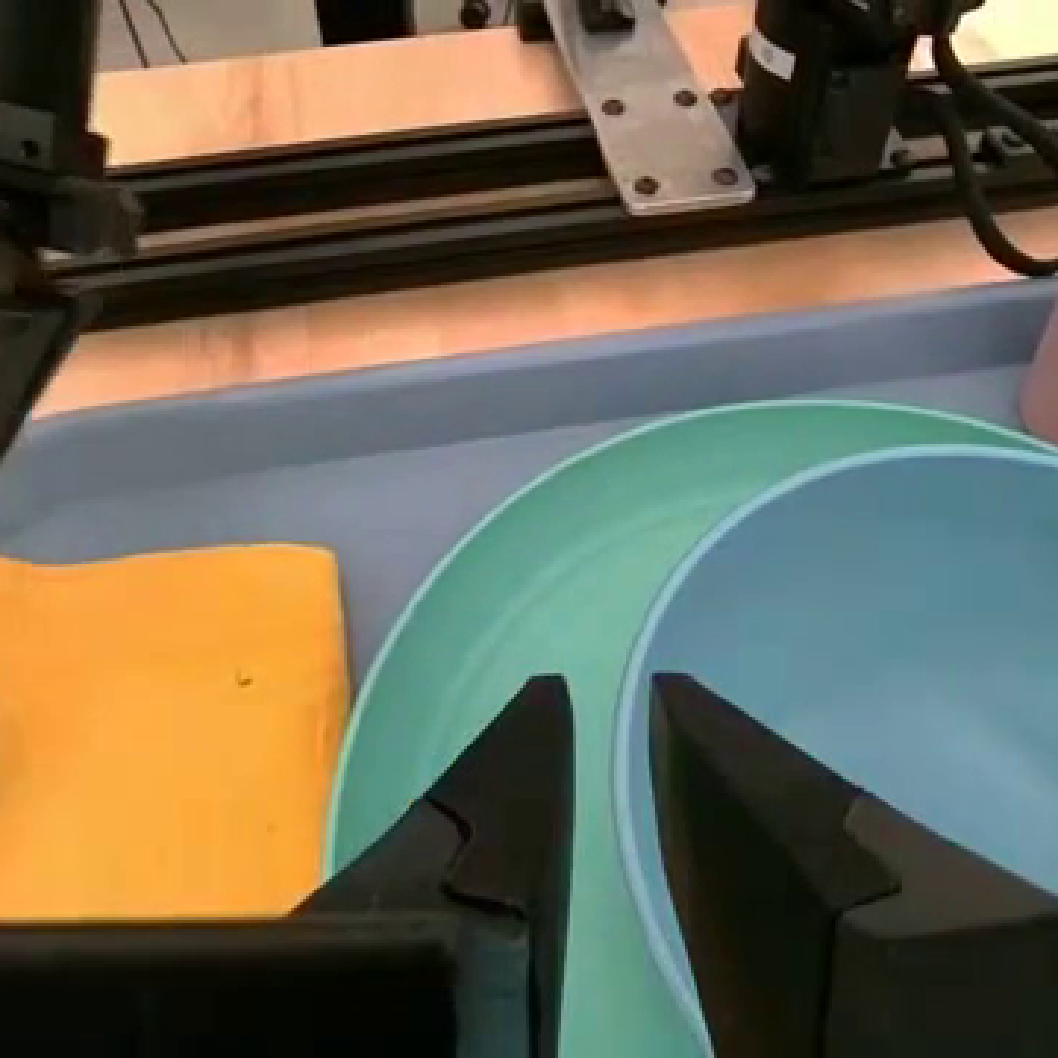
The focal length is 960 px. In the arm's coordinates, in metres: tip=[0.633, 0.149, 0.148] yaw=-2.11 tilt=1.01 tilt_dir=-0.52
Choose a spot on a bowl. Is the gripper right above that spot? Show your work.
Bowl: pixel (1009, 633)
Spot straight below the gripper: (581, 980)
Offset right in the picture: about 0.099 m
Offset up in the picture: about 0.063 m
Picture right, in the arm's axes = (cos(yaw), sin(yaw)) = (cos(-2.11), sin(-2.11)) = (-0.513, -0.858)
Picture up, in the arm's axes = (-sin(yaw), cos(yaw)) = (0.858, -0.513)
Move = offset right * picture right + offset up * picture up = 0.099 * (-0.513, -0.858) + 0.063 * (0.858, -0.513) = (0.003, -0.117) m
Goal = tip + move = (0.633, 0.149) + (0.003, -0.117) = (0.636, 0.032) m
Distance to move = sqrt(0.003^2 + (-0.117)^2) = 0.117 m
Lined up (within 0.02 m)? 0.117 >= 0.02, so no
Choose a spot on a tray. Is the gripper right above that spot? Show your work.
Tray: pixel (362, 459)
Spot straight below the gripper: (581, 980)
Offset right in the picture: about -0.062 m
Offset up in the picture: about 0.155 m
Picture right, in the arm's axes = (cos(yaw), sin(yaw)) = (cos(-2.11), sin(-2.11)) = (-0.513, -0.858)
Picture up, in the arm's axes = (-sin(yaw), cos(yaw)) = (0.858, -0.513)
Move = offset right * picture right + offset up * picture up = -0.062 * (-0.513, -0.858) + 0.155 * (0.858, -0.513) = (0.165, -0.026) m
Goal = tip + move = (0.633, 0.149) + (0.165, -0.026) = (0.798, 0.123) m
Distance to move = sqrt(0.165^2 + (-0.026)^2) = 0.167 m
Lined up (within 0.02 m)? 0.167 >= 0.02, so no
